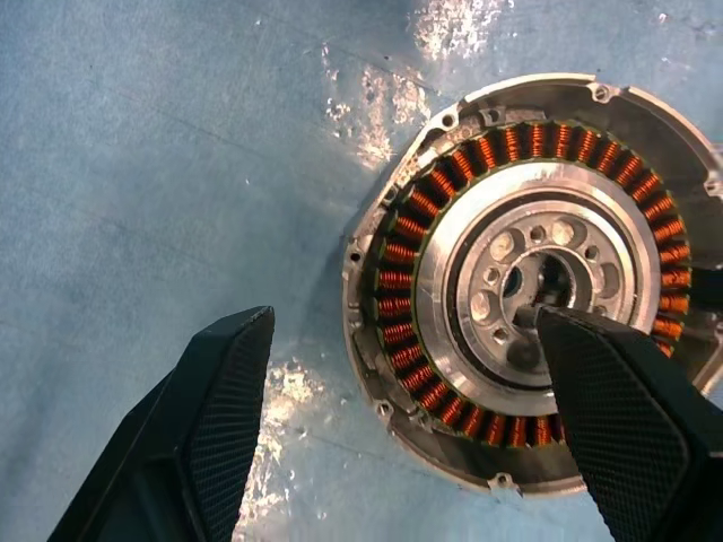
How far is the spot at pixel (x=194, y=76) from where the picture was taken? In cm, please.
11.9 cm.
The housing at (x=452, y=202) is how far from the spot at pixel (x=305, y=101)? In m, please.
It's about 0.051 m.
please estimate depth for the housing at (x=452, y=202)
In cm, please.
Approximately 10.5 cm.
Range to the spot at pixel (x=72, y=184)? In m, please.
Somewhere near 0.119 m.
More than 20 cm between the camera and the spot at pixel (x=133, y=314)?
nope
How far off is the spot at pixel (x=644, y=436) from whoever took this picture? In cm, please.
Its depth is about 6.5 cm.
